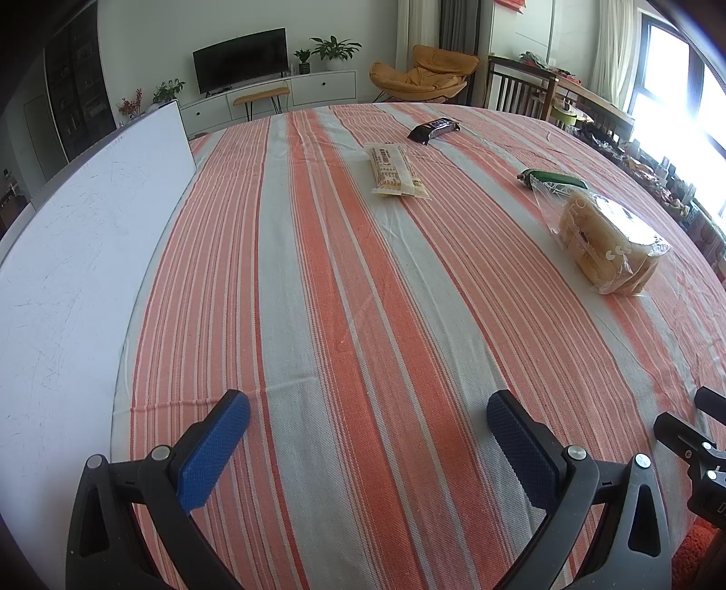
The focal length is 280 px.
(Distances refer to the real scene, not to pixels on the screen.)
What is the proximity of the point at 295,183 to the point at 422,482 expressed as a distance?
0.777ft

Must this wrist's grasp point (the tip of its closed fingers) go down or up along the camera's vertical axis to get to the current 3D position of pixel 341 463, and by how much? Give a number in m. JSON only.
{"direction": "down", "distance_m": 0.025}

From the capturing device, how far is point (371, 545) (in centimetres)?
7.8

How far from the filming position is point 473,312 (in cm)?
14.1

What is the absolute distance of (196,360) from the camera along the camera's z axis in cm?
12.3

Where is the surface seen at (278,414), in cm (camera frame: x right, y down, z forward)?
(-3.8, 4.4, 10.9)

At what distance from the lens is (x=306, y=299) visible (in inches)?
5.74

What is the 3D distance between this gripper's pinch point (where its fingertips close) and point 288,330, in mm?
46

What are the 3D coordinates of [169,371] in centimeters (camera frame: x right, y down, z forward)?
(-10.4, 3.2, 11.9)

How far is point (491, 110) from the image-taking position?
0.467 meters

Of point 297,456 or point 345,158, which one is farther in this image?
point 345,158

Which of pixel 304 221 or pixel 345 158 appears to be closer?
pixel 304 221

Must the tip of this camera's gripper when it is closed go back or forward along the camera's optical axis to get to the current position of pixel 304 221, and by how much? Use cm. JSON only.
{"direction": "forward", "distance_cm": 5.6}

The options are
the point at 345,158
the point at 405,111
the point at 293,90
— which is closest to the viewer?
the point at 345,158

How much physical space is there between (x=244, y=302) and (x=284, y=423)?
0.072 meters

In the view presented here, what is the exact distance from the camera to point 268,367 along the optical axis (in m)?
0.122

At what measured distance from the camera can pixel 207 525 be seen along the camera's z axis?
76 millimetres

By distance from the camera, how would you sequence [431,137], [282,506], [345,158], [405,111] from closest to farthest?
[282,506]
[345,158]
[431,137]
[405,111]

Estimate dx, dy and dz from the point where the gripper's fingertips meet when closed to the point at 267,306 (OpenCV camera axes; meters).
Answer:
(-0.053, -0.037, 0.013)

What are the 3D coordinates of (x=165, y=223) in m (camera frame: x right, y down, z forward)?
(-0.183, -0.080, 0.196)

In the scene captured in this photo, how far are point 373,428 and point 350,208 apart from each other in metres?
0.152

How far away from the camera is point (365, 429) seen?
10.7 centimetres

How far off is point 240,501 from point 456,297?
0.145m

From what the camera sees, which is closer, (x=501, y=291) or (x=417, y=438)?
(x=417, y=438)

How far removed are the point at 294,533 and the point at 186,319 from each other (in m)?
0.126

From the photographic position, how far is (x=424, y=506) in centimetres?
8.7

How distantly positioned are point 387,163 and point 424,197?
0.050 meters
